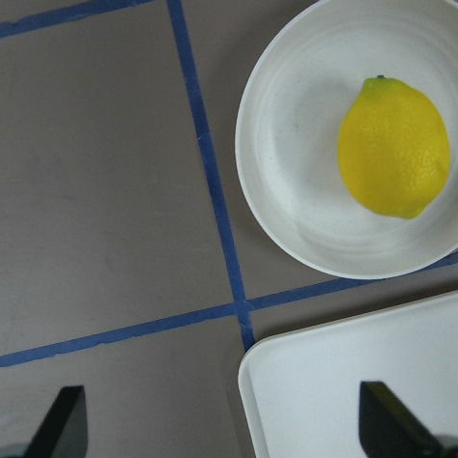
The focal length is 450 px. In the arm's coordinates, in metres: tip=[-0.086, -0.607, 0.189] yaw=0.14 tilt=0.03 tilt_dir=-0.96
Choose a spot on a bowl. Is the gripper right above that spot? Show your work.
Bowl: pixel (430, 43)
Spot straight below the gripper: (199, 278)
Error right in the image ≈ 0.163 m
Error up in the image ≈ 0.168 m
Image right, in the arm's axes = (cos(yaw), sin(yaw)) = (cos(0.14), sin(0.14)) = (0.990, 0.140)
Image up, in the arm's axes = (-sin(yaw), cos(yaw)) = (-0.140, 0.990)
Move = error right × image right + error up × image up = 0.163 × (0.990, 0.140) + 0.168 × (-0.140, 0.990) = (0.138, 0.189) m
Goal = tip + move = (-0.086, -0.607) + (0.138, 0.189) = (0.052, -0.418) m
Distance to move = √(0.138² + 0.189²) = 0.234 m
Lined up (within 0.02 m)? 0.234 ≥ 0.02, so no
